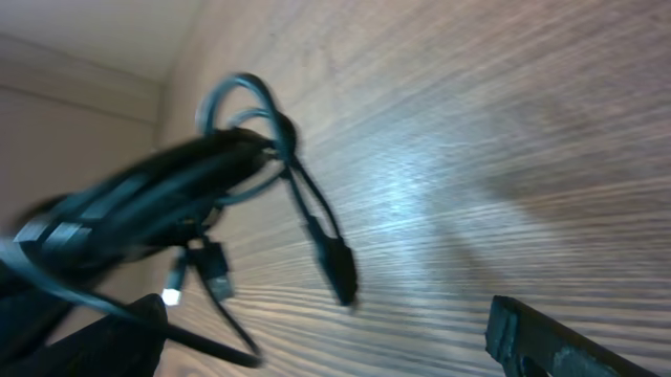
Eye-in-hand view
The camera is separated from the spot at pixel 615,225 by 13.0 centimetres.
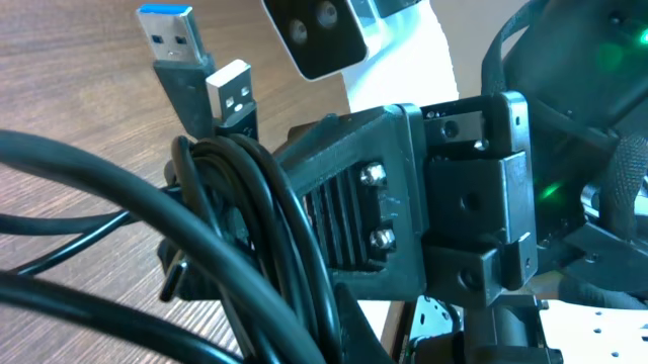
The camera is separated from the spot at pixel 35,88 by 29.8 centimetres.
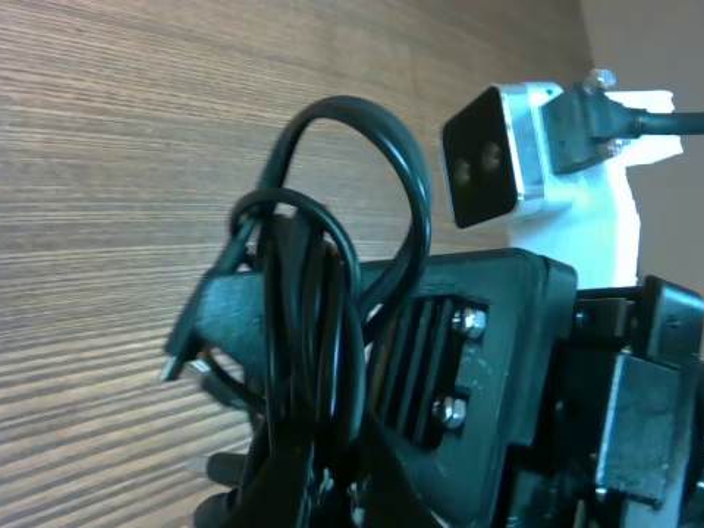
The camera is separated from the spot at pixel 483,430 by 11.1 centimetres.
